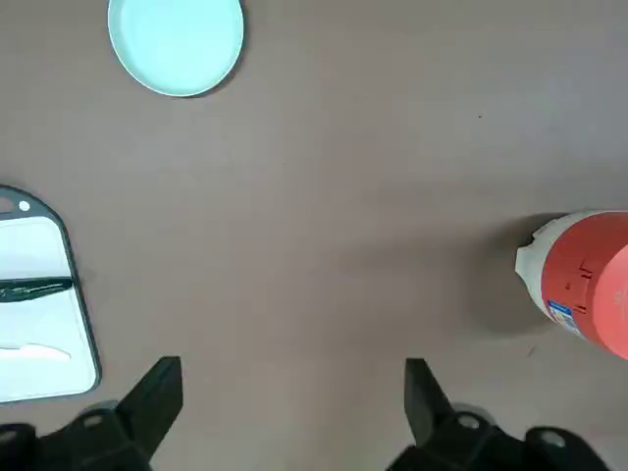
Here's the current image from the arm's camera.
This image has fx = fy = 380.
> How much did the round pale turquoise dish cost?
The photo doesn't show its price, so I can't tell.
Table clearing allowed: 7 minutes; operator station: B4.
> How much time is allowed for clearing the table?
7 minutes
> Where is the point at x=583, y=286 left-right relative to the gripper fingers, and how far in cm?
right 31.6
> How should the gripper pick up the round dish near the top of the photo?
Grip it gently by the rim and keep it level while lifting.
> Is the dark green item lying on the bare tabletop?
No, it's on the board.
